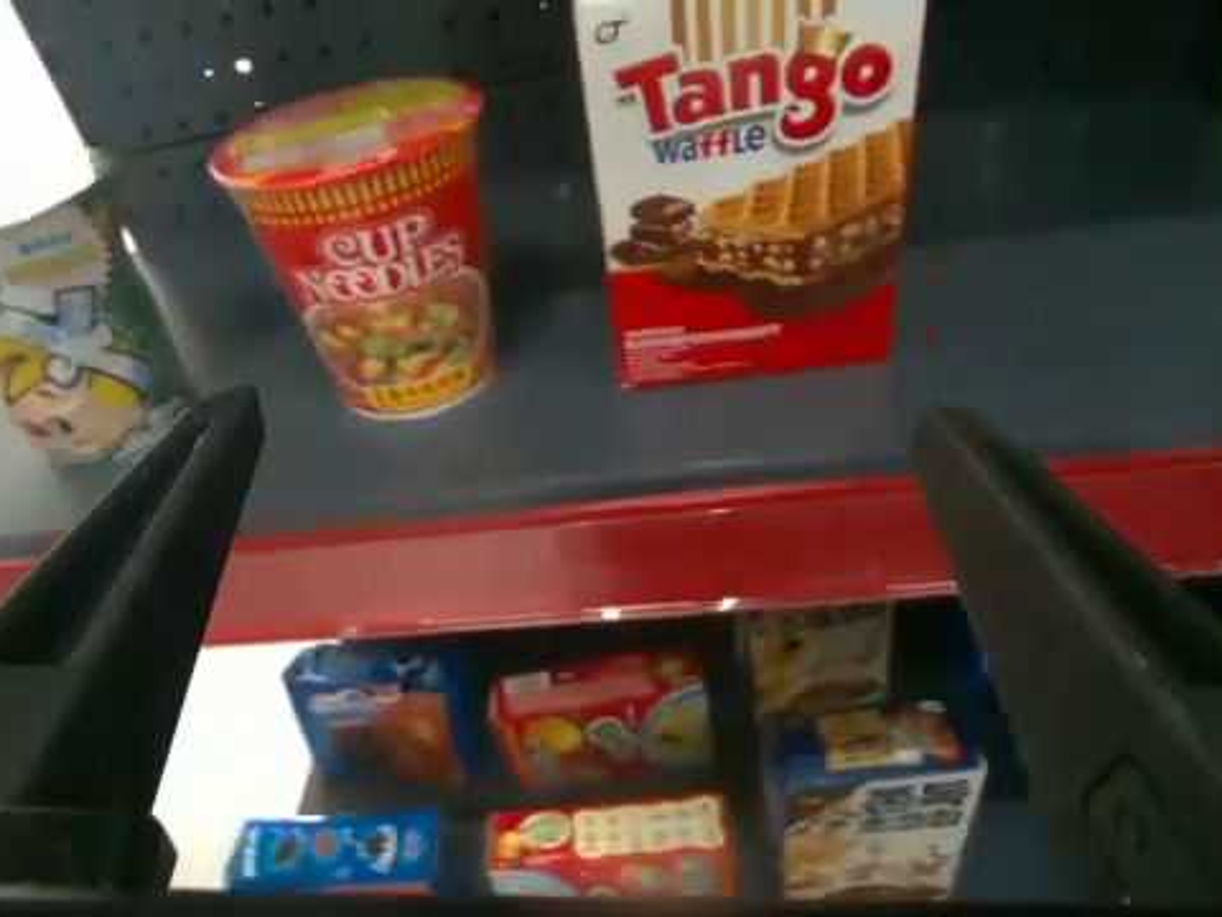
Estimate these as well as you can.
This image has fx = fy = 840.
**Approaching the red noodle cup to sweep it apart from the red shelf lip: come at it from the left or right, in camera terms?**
right

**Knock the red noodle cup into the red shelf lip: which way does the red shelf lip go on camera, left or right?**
right

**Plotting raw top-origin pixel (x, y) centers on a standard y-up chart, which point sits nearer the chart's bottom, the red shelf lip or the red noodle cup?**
the red noodle cup

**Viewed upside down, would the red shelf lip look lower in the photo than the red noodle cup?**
no

